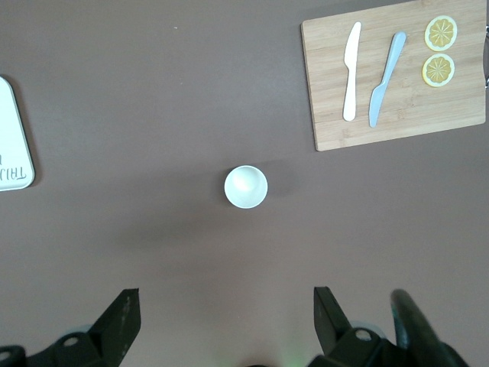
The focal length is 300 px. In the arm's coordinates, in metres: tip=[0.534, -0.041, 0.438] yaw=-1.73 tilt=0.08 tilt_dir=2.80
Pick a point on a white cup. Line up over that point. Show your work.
White cup: at (245, 185)
Spot straight below the gripper: (241, 172)
Offset right in the image ≈ 0.008 m
Offset up in the image ≈ -0.025 m
Image right, in the arm's axes = (cos(yaw), sin(yaw)) = (cos(-1.73), sin(-1.73)) = (-0.159, -0.987)
Image up, in the arm's axes = (-sin(yaw), cos(yaw)) = (0.987, -0.159)
Move = offset right · image right + offset up · image up = 0.008 · (-0.159, -0.987) + (-0.025) · (0.987, -0.159) = (-0.026, -0.004) m
New position = tip + move = (0.534, -0.041) + (-0.026, -0.004) = (0.508, -0.045) m
Length of the move = √((-0.026)² + (-0.004)²) = 0.026 m
Lined up before the move (within 0.02 m)? 0.026 ≥ 0.02, so no
